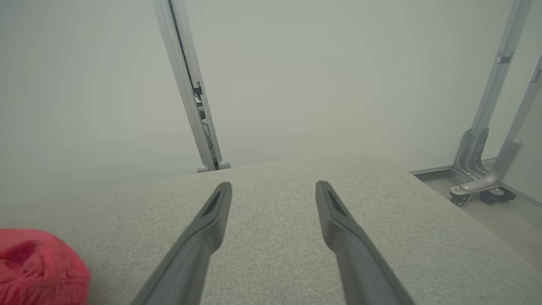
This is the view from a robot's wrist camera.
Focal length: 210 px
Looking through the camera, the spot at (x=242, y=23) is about 54.5 cm away.
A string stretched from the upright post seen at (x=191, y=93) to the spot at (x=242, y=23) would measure 23.8 cm.
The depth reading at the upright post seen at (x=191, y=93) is 61.3 cm.
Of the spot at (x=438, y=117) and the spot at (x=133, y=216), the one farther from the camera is the spot at (x=438, y=117).
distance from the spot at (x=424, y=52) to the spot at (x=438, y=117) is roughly 24.7 cm
